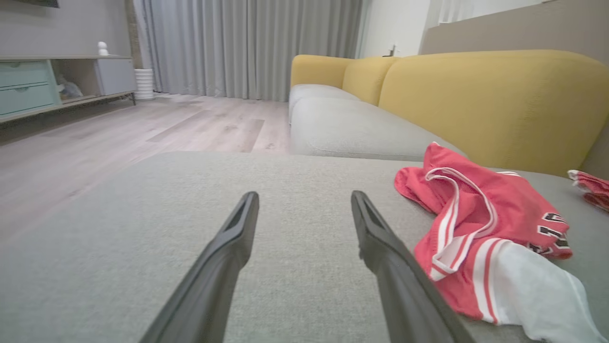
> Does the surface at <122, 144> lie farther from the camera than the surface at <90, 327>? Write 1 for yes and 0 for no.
1
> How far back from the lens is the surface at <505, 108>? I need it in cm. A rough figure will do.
around 68 cm
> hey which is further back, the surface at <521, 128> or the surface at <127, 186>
the surface at <521, 128>
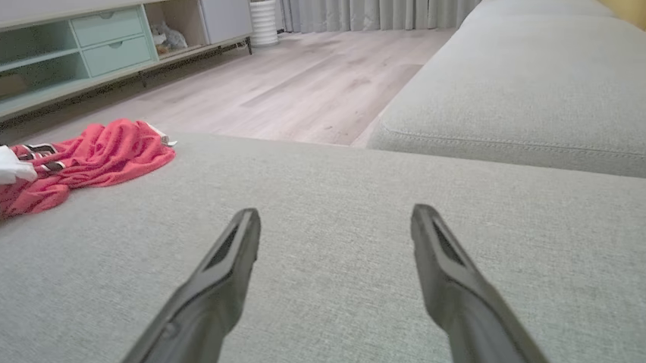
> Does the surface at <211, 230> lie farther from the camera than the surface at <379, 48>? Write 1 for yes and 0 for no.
0
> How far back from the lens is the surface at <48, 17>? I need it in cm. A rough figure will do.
around 177 cm
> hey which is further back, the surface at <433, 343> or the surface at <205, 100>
the surface at <205, 100>
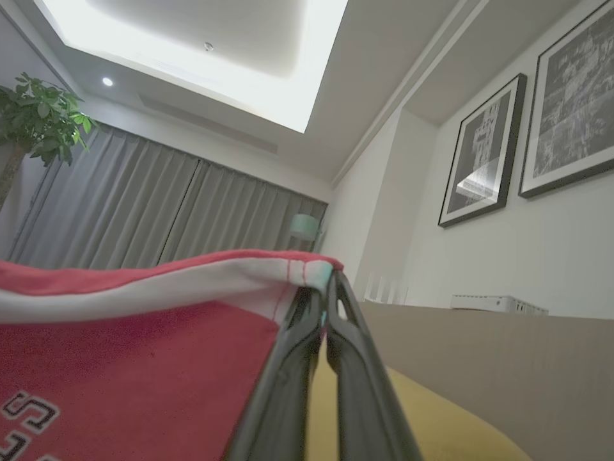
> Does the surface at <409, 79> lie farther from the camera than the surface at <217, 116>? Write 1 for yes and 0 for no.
0
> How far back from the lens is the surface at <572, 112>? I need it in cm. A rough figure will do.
around 98 cm
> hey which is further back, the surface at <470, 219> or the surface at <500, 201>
the surface at <470, 219>
